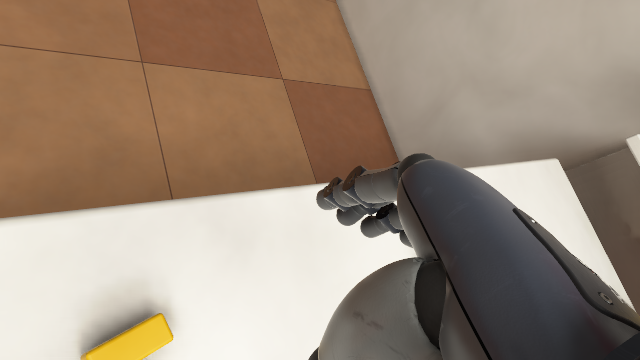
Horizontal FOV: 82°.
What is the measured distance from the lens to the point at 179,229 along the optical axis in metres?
0.359

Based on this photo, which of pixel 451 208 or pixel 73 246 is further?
pixel 73 246

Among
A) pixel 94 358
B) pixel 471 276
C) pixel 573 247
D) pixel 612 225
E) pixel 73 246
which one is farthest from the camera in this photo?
pixel 612 225

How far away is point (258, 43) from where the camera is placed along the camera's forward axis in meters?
1.687

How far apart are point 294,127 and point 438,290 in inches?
60.96

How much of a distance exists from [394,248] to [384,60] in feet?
5.440

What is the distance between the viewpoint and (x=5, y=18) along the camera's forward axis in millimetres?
1091

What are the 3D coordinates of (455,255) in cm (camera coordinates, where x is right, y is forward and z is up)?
(3.3, 9.2, -1.9)

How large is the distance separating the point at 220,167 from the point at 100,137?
0.376 meters

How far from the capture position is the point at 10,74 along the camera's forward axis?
1.041 m

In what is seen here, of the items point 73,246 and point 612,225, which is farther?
point 612,225

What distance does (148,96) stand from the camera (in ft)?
4.144

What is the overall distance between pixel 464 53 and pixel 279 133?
2.946 ft

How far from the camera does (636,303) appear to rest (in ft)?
3.995

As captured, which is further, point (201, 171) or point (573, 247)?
point (201, 171)

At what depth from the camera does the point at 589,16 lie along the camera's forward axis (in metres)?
1.303

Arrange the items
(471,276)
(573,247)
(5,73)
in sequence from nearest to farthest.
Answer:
(471,276), (573,247), (5,73)

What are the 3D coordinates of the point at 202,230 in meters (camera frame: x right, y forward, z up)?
(-0.118, 0.373, -0.051)

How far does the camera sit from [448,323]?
0.274 feet

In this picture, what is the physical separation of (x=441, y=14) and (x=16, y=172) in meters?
1.719

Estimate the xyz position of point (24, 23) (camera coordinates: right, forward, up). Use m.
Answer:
(-0.888, 1.118, 0.470)

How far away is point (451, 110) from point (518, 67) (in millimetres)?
324

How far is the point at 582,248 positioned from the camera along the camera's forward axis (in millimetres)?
929
